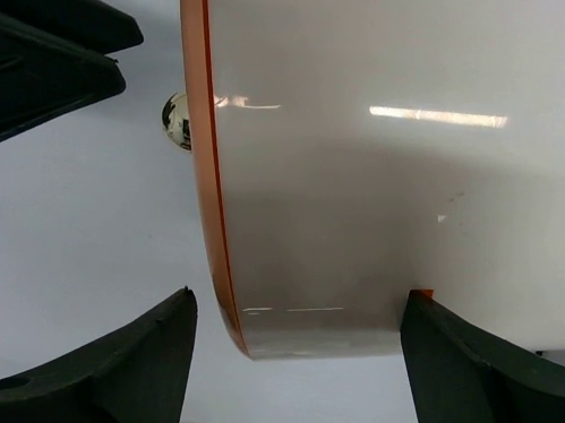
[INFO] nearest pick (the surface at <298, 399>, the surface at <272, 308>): The surface at <272, 308>.
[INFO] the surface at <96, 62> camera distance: 182 mm.
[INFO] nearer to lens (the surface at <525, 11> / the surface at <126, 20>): The surface at <525, 11>.
